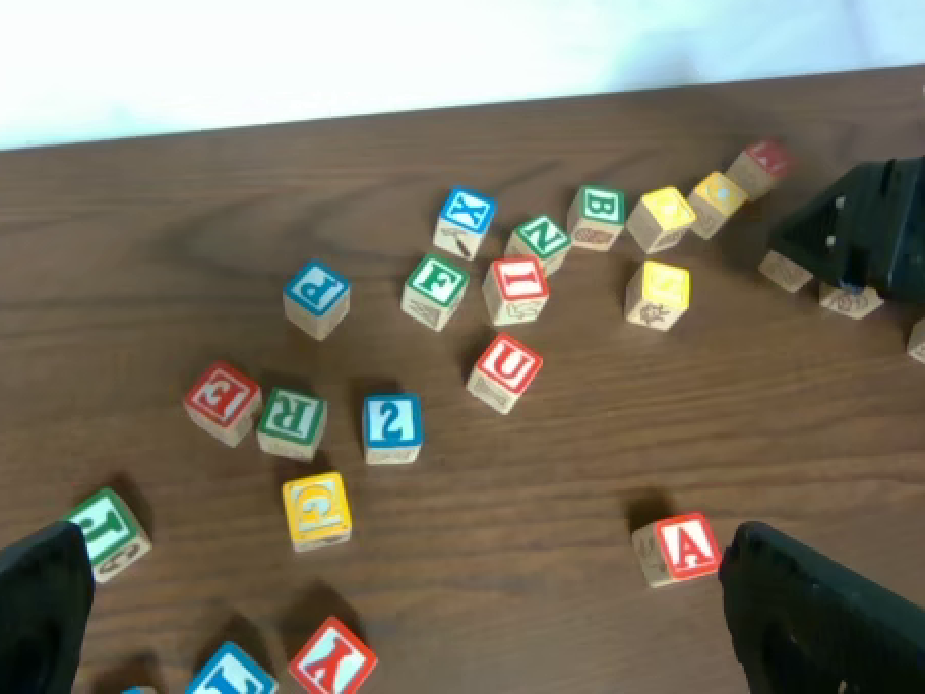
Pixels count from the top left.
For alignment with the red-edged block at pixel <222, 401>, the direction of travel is left.
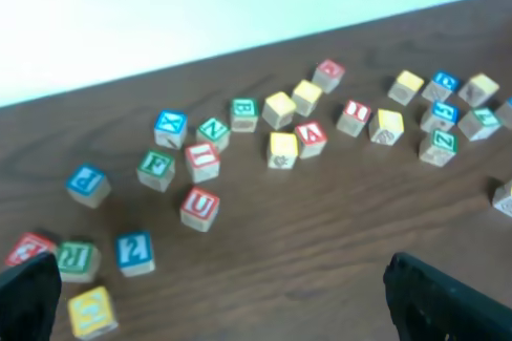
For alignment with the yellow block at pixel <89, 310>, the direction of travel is left.
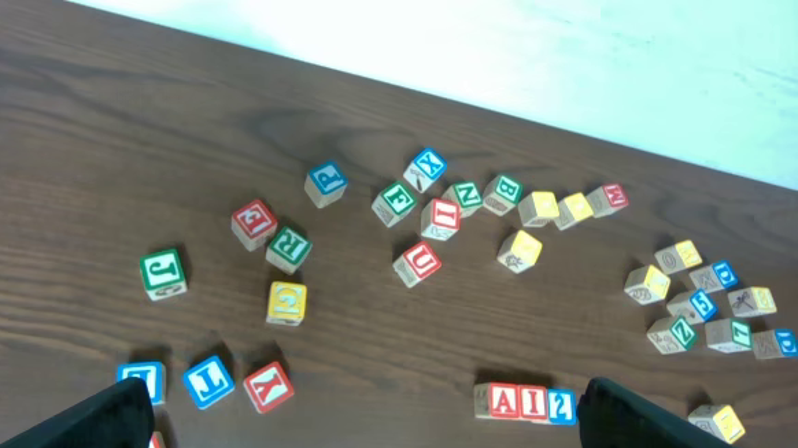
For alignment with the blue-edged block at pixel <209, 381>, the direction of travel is left.
